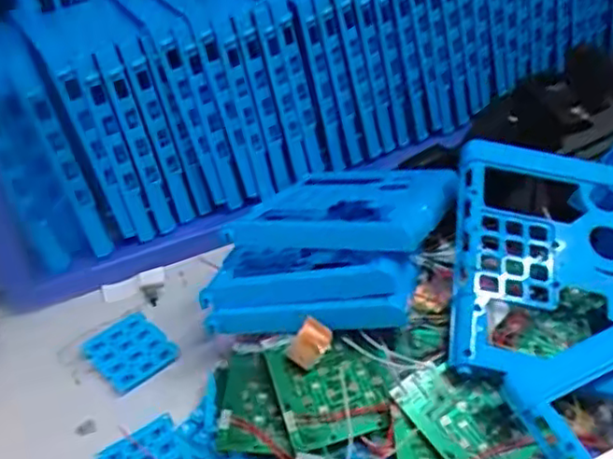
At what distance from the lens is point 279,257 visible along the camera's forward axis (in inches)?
17.89

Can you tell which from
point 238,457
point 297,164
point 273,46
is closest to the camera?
point 238,457

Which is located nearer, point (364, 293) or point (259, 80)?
point (364, 293)

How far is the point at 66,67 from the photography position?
0.449m

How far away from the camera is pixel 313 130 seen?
0.579m

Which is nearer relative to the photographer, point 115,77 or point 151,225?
point 115,77

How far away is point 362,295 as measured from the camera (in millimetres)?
408

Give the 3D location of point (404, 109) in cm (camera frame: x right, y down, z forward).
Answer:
(8.9, -11.0, 61.0)

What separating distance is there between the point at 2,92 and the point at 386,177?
11.18 inches

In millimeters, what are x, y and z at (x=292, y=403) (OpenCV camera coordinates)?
(-9, 103, 391)

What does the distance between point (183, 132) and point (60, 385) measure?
212mm

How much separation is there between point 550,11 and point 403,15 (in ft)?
0.527

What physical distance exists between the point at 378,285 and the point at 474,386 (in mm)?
80

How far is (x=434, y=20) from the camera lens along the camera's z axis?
1.880 ft

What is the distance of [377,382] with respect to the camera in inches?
15.61

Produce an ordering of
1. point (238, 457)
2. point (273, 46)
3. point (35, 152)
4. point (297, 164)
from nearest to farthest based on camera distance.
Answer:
point (238, 457) < point (35, 152) < point (273, 46) < point (297, 164)

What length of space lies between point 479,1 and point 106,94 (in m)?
0.330

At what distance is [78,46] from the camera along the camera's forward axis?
46.7 cm

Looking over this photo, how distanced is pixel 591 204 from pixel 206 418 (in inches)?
11.14

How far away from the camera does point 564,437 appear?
339 millimetres

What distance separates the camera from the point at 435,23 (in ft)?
1.883

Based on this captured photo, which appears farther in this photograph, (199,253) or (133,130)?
(199,253)

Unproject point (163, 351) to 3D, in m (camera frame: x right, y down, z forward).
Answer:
(-0.102, 0.088, 0.473)
